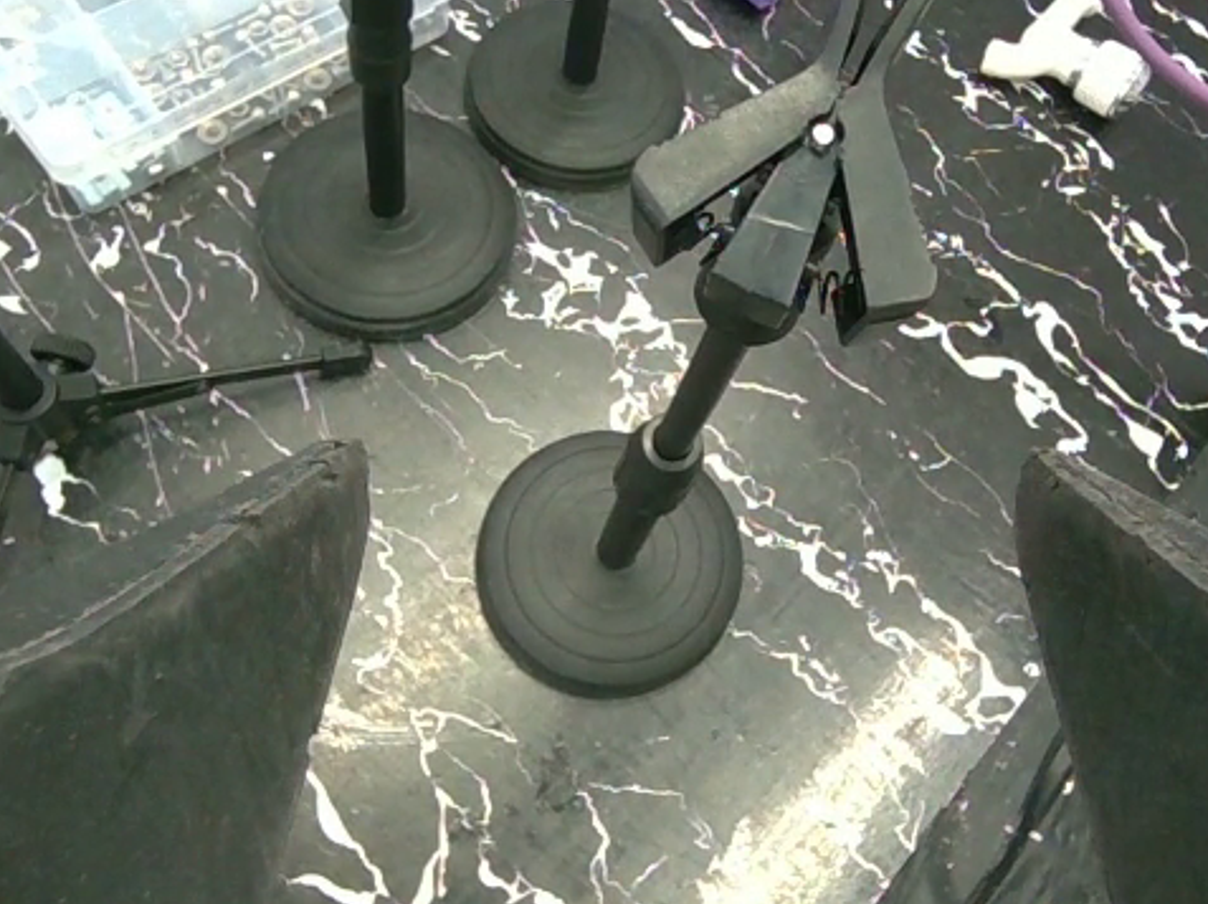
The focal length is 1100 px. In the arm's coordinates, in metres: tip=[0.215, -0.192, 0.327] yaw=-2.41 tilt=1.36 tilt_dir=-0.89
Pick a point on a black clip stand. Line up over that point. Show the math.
Black clip stand: pixel (609, 540)
Going straight down, the gripper lands at: (522, 747)
Error right in the picture: about 0.024 m
Error up in the picture: about 0.070 m
Picture right, in the arm's axes = (cos(yaw), sin(yaw)) = (cos(-2.41), sin(-2.41)) = (-0.744, -0.668)
Picture up, in the arm's axes = (-sin(yaw), cos(yaw)) = (0.668, -0.744)
Move = error right * picture right + error up * picture up = 0.024 * (-0.744, -0.668) + 0.070 * (0.668, -0.744) = (0.029, -0.068) m
Target = tip + move = (0.215, -0.192) + (0.029, -0.068) = (0.244, -0.260) m
Length of the move = sqrt(0.029^2 + (-0.068)^2) = 0.074 m
Already lined up (within 0.02 m)? 0.074 >= 0.02, so no
